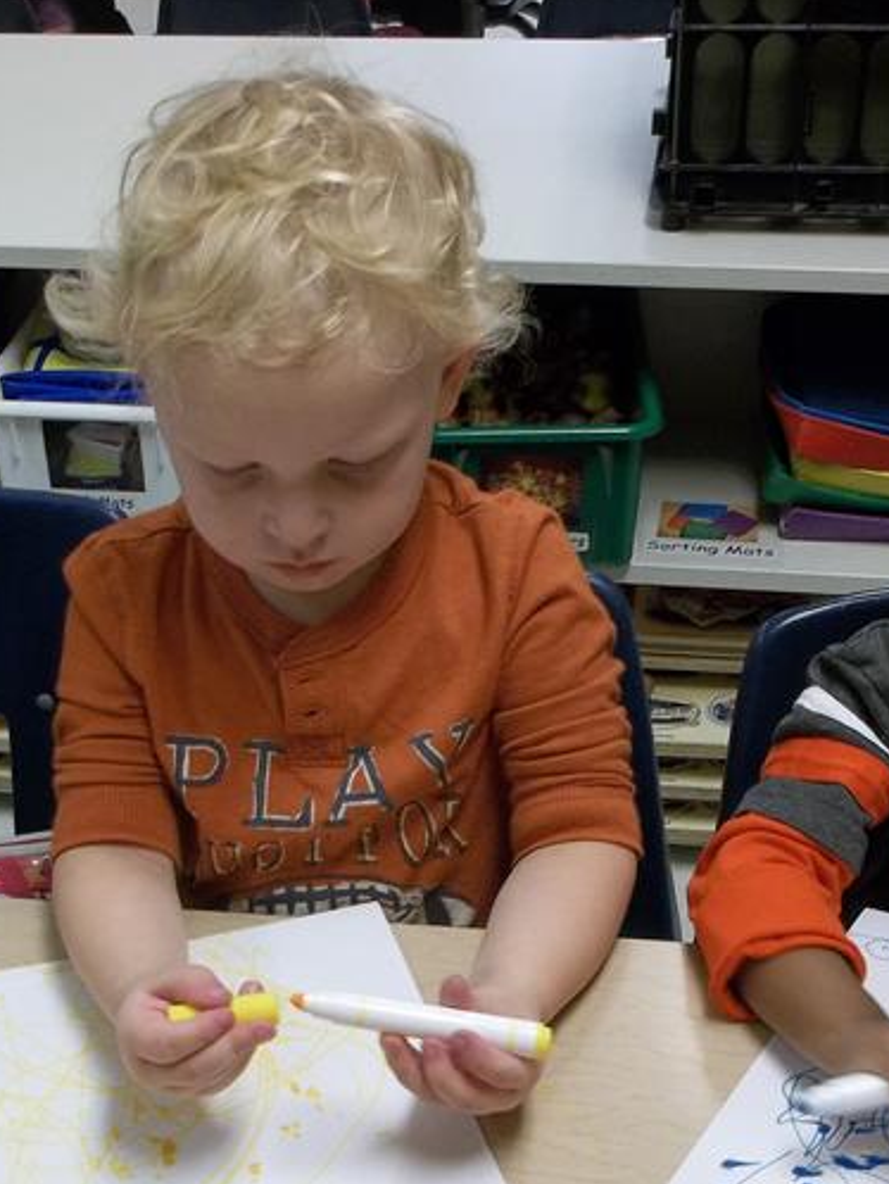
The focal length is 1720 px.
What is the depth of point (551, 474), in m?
1.722
